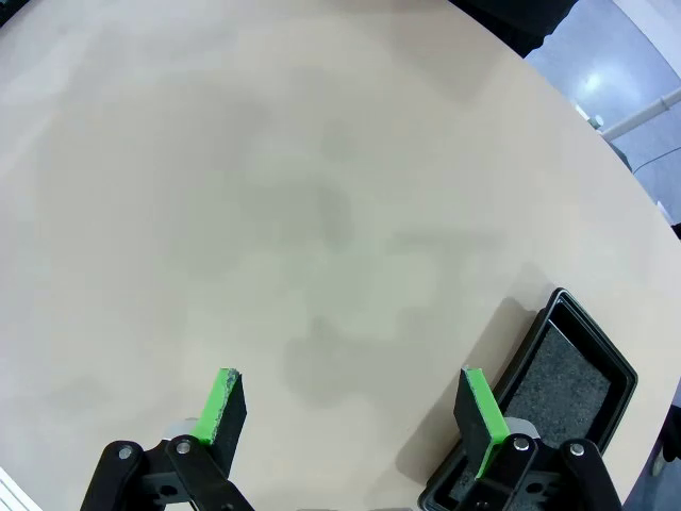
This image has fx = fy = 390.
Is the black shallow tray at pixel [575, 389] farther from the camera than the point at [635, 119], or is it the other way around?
the point at [635, 119]
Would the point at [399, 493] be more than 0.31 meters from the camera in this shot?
no
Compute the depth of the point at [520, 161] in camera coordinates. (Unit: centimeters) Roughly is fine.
roughly 30 centimeters
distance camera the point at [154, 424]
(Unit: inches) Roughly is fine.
roughly 9 inches
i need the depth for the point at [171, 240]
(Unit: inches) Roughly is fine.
roughly 9 inches
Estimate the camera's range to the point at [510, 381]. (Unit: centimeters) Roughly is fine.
roughly 23 centimeters
